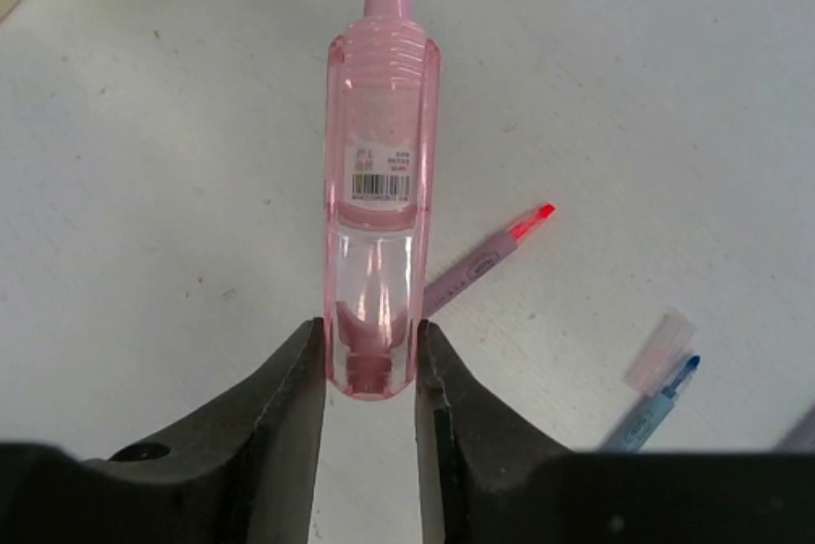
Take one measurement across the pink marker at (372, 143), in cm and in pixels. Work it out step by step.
Real span ≈ 2.5 cm
Edge pixels: (326, 142), (434, 145)
Apparent span = √((434 - 326)² + (145 - 142)²) = 108 px
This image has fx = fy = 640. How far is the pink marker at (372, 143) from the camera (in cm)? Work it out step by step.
Depth = focal length · real span / apparent span = 640 · 2.5 / 108 = 14.8 cm
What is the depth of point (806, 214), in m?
0.306
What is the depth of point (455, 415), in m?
0.090
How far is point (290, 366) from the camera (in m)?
0.111
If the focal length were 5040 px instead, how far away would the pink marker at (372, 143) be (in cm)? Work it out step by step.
Depth = focal length · real span / apparent span = 5040 · 2.5 / 108 = 116.7 cm
